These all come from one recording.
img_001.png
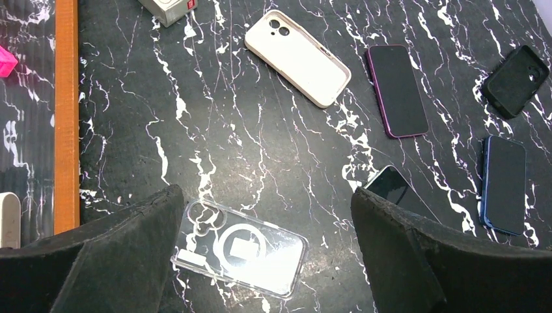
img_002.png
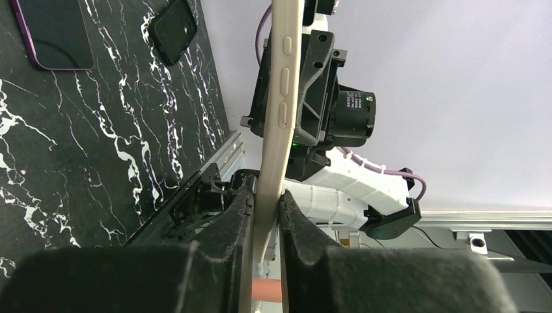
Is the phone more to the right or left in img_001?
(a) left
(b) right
(b)
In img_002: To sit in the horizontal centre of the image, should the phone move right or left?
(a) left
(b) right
(b)
